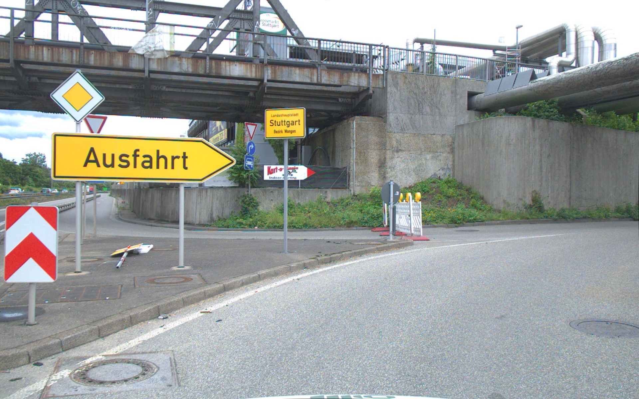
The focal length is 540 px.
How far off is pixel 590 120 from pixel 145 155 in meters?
22.9

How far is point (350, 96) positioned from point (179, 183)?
18.6m

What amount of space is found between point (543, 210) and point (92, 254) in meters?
18.4

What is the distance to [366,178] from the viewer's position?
25.3m

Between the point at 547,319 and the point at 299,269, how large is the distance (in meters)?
4.61

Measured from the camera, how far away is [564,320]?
21.7ft

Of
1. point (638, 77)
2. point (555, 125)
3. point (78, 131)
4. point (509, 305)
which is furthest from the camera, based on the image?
point (555, 125)

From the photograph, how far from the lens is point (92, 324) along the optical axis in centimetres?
579

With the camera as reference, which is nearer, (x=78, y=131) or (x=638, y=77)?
(x=78, y=131)

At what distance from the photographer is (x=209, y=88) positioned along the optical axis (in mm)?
25267

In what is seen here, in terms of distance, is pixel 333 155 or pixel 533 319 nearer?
pixel 533 319

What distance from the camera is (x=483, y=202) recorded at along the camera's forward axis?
77.7 feet

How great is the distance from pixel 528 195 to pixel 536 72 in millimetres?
5120

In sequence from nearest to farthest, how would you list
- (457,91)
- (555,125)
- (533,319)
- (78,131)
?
(533,319), (78,131), (555,125), (457,91)

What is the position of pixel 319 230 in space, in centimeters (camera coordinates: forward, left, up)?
(2097, 23, -127)

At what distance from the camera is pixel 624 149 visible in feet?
83.0

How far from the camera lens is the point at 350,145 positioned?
25.3m

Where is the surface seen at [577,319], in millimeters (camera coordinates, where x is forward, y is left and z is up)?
(6647, -3123, -1452)

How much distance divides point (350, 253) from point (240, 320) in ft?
17.9

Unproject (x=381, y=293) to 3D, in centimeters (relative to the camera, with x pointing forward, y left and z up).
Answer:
(804, -85, -139)

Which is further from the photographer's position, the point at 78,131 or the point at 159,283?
the point at 78,131

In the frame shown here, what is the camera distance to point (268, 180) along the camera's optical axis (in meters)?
24.1

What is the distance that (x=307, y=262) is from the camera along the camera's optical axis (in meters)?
10.4
